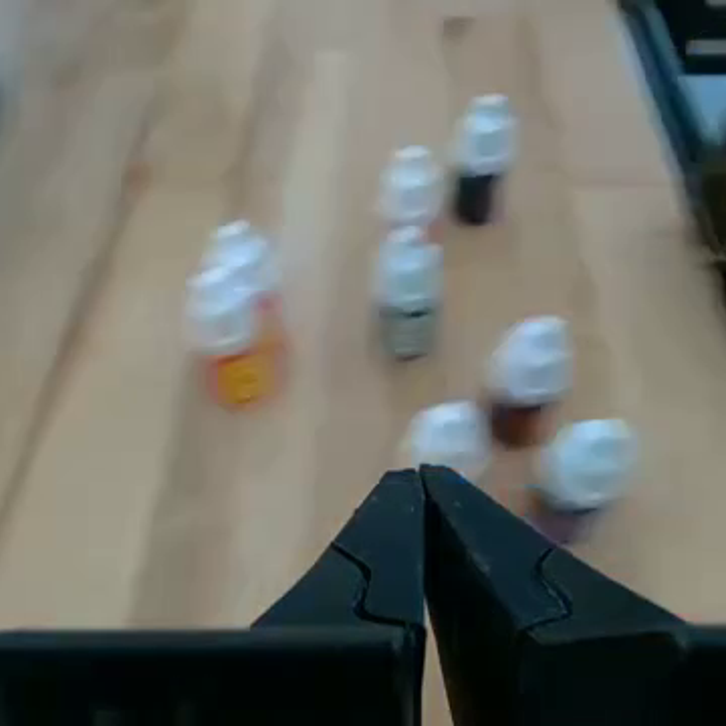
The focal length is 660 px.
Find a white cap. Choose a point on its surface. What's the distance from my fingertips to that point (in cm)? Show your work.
Where the fingertips would meet: at (412, 485), depth ≈ 11.0 cm
White cap: at (585, 460), depth ≈ 15.7 cm
Ahead = object depth − fingertip depth = 15.7 − 11.0 = 4.7 cm
Right of the fingertips ≈ 4.6 cm
Down from the fingertips ≈ 0.3 cm
Straight-line distance = √(ahead² + right² + down²) = √(4.7² + 4.6² + 0.3²) = 6.6 cm
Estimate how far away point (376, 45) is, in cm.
34.3
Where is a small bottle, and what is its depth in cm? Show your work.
Location: (489, 130)
Edges: (456, 158), (511, 162)
Span in the image = √((511 − 456)² + (162 − 158)²) = 55 px
Physical span ≈ 2.0 cm
Depth = focal length × physical span ÷ span in the image = 660 × 2.0 ÷ 55 = 24.0 cm
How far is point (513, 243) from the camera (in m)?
0.26
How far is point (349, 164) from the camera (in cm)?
28.7
